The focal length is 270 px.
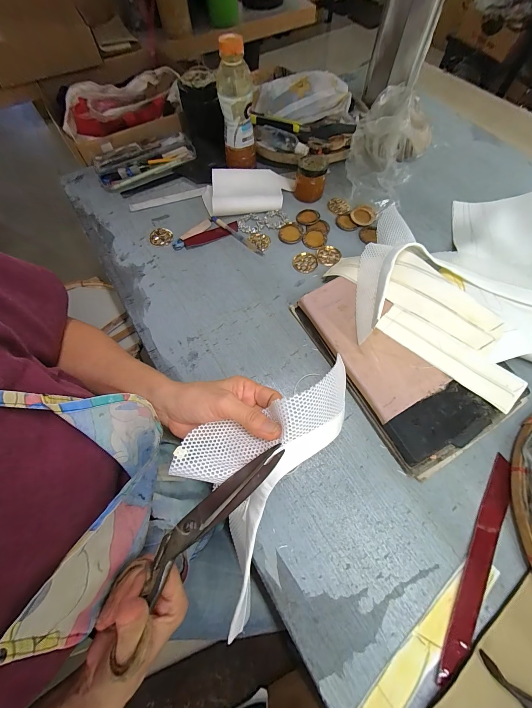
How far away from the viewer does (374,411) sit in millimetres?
369

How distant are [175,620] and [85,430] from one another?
0.199m

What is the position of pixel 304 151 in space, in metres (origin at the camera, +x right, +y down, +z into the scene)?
(0.081, -0.431, 0.577)

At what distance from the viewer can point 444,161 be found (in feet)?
1.981

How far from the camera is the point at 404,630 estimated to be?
30.4 cm

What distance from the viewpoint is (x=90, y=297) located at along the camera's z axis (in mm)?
731

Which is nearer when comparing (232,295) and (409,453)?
(409,453)

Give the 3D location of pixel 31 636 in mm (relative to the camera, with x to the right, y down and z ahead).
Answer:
(-162, 195, 188)

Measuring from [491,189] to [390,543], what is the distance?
2.355 ft

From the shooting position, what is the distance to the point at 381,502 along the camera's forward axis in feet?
1.164

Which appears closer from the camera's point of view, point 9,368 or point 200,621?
point 9,368

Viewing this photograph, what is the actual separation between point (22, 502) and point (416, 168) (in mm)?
827

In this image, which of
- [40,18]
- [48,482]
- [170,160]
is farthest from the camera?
[40,18]

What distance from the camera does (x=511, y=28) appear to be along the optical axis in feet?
3.590

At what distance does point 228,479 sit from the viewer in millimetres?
262

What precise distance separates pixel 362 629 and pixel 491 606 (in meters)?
0.151

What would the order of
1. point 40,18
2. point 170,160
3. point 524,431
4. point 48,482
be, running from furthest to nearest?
point 40,18 → point 170,160 → point 524,431 → point 48,482

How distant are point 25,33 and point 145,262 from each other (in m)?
0.835

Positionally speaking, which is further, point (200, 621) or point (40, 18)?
point (40, 18)

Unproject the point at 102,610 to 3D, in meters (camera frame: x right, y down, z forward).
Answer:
(-0.153, 0.239, 0.253)

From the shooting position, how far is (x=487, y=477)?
1.204ft

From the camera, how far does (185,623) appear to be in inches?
15.78

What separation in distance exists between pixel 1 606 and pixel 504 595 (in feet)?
1.592
